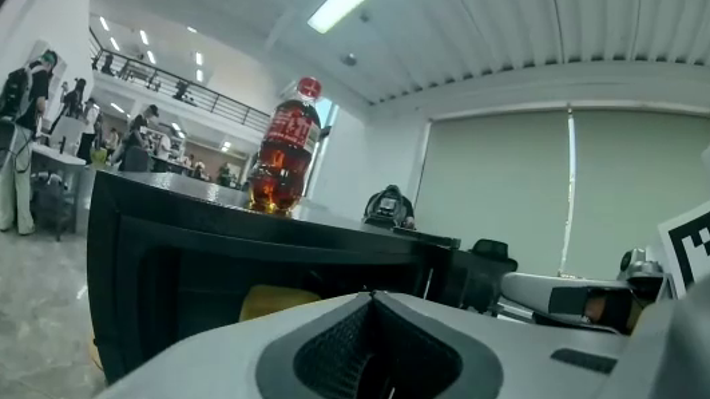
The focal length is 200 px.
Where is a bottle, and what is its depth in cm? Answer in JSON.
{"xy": [276, 180], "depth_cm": 19.3}
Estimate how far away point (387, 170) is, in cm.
272.2
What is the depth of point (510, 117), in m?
1.90
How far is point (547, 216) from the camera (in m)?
1.50
